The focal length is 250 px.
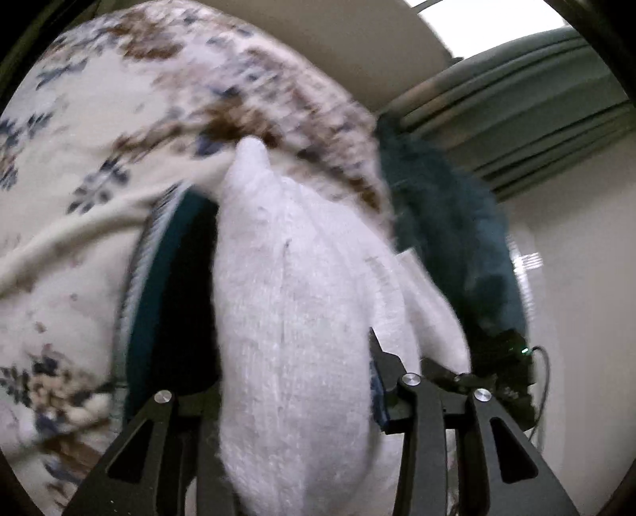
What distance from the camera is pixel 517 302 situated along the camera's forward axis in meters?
0.516

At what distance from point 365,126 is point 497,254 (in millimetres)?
587

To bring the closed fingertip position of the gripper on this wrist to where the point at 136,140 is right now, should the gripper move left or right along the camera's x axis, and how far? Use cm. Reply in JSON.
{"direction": "left", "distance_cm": 23.7}

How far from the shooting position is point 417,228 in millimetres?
590

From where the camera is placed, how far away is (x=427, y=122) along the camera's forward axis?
0.924 meters

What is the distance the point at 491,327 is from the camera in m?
0.436

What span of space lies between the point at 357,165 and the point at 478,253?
389 millimetres

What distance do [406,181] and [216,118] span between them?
0.538 m

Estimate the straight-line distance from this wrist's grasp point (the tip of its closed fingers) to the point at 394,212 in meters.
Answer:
0.559

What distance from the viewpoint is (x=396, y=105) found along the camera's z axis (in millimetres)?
918

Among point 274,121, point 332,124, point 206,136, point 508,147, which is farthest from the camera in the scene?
point 508,147

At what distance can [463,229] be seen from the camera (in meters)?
0.584

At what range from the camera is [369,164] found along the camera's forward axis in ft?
2.047

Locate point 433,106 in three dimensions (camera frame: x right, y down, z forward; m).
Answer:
(0.514, -0.738, 0.828)

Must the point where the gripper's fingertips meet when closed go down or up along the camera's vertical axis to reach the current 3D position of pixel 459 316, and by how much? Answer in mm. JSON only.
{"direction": "down", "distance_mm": 77}

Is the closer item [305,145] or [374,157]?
[305,145]

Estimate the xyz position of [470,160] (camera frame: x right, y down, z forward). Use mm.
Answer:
(808, -581, 1025)

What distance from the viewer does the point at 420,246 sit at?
1.856ft

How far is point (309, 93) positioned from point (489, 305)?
2.350 ft

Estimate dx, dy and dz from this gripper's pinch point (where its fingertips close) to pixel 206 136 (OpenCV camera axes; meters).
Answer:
(-0.170, -0.229, 0.157)

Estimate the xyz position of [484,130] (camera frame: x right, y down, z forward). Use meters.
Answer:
(0.822, -0.693, 0.856)

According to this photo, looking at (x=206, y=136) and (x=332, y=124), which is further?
(x=332, y=124)

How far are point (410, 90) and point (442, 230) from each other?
2.672 feet

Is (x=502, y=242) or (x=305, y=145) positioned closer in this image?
(x=305, y=145)

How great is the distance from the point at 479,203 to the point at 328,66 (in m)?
0.879

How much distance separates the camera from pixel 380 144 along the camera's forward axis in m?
0.728

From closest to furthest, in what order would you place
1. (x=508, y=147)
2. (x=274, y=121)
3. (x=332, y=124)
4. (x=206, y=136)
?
(x=206, y=136) < (x=274, y=121) < (x=332, y=124) < (x=508, y=147)
